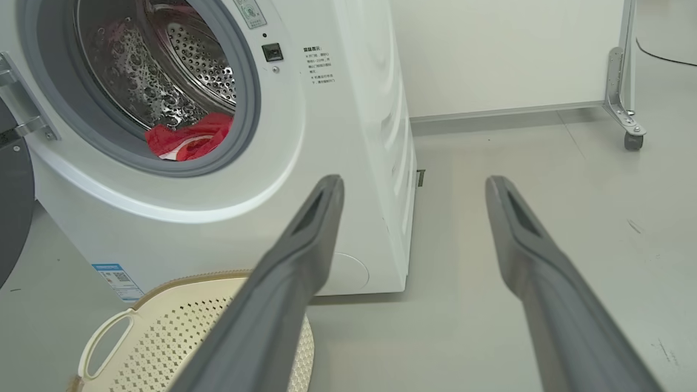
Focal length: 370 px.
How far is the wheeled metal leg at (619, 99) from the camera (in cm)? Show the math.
Physical size ≈ 25.4 cm
Edges: (608, 60), (633, 150)
Size in the image = √((633 − 608)² + (150 − 60)²) = 93 px
Depth = focal length × physical size ÷ size in the image = 370 × 25.4 ÷ 93 = 101.1 cm
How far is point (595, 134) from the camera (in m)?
1.065
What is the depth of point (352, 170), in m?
0.517
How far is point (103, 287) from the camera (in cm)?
83.5
